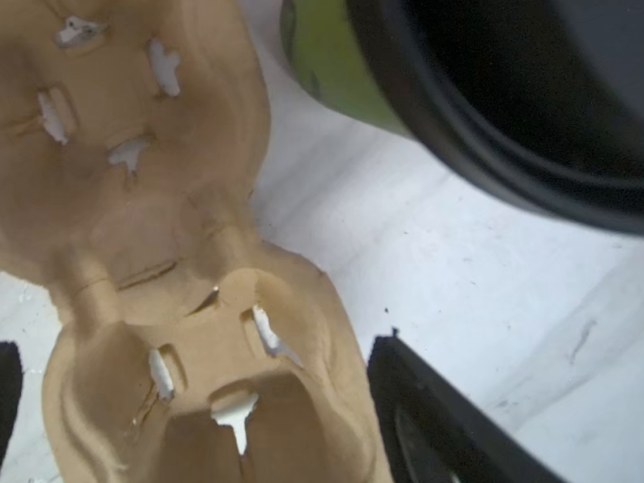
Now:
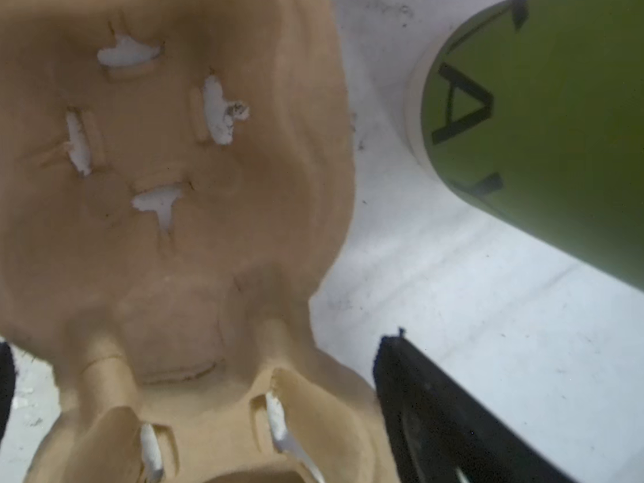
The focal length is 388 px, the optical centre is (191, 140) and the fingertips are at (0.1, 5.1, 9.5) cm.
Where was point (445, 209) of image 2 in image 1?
[332, 126]
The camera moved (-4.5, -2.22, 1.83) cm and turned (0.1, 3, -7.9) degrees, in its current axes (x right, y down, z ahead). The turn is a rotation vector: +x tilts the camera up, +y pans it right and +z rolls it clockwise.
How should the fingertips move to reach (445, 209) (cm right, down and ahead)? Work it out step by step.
In image 1: (332, 126)
Lens distortion: small
Without the rotation = (332, 126) rotated by (-0.1, -3, 7.9) degrees = (310, 145)
Parallax in x = 310 − 445 = -135 px
Pixels from centre = 310 − 191 = 119 px
Depth = (focal length × move right − pixels from centre × move ahead) ÷ parallax = (388 × (-4.5) − 119 × 1.83) ÷ (-135) = (-1746 − 217.77) ÷ (-135) = -1963.77 ÷ (-135) = 14.5 cm
Right of the camera ≈ 9.5 cm
Down from the camera ≈ 2.4 cm
Offset = (right, down, depth) − fingertips = (9.5, 2.4, 14.5) − (0.1, 5.1, 9.5) = (9.4, -2.7, 5.0) cm
Between the fingers? no
